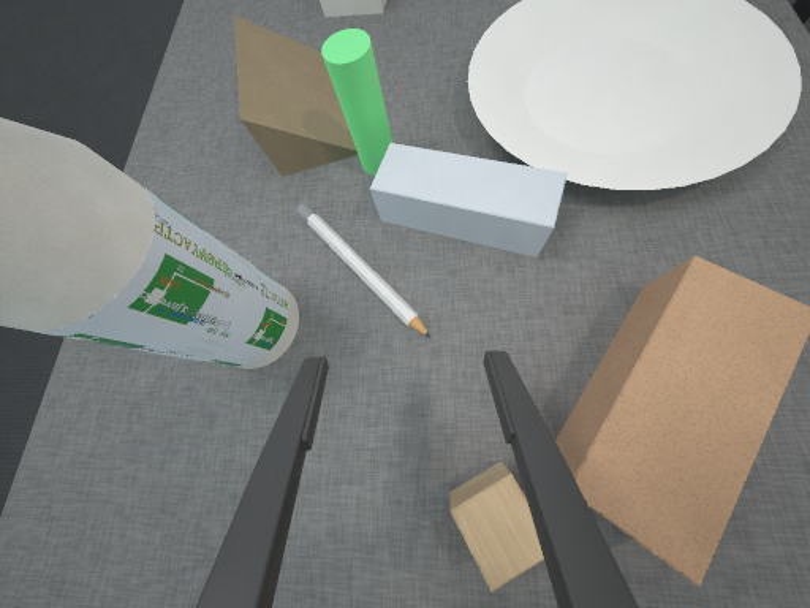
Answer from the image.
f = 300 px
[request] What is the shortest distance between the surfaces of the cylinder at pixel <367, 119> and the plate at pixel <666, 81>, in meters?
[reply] 0.06 metres
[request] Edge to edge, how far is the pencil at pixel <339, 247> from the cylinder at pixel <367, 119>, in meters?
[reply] 0.05 metres
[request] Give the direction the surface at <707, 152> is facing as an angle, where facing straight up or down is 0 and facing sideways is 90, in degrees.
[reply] 24°
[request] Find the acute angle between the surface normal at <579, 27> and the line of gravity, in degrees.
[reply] 22°
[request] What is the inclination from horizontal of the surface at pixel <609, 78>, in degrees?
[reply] 0°
